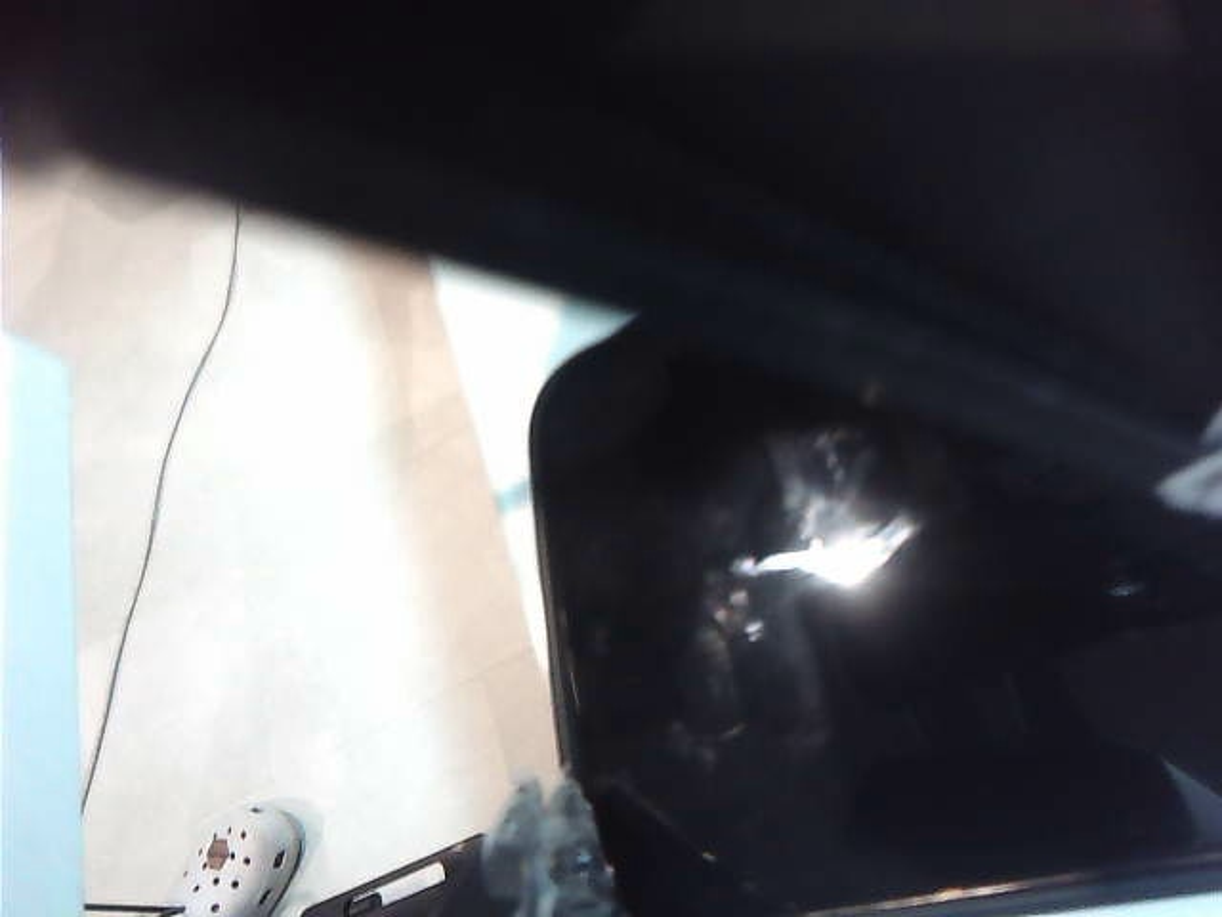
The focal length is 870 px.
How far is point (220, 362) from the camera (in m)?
1.306
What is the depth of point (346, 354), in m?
1.208
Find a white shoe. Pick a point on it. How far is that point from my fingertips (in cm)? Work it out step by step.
Where the fingertips would meet: at (541, 793), depth ~ 9.6 cm
White shoe: at (237, 856), depth ~ 92.4 cm
Forward = object depth - fingertip depth = 92.4 - 9.6 = 82.8 cm
Right of the fingertips ~ -39.9 cm
Down from the fingertips ~ 38.8 cm
Straight-line distance = sqrt(forward**2 + right**2 + down**2) = sqrt(82.8**2 + (-39.9)**2 + 38.8**2) = 99.8 cm
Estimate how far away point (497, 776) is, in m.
0.912
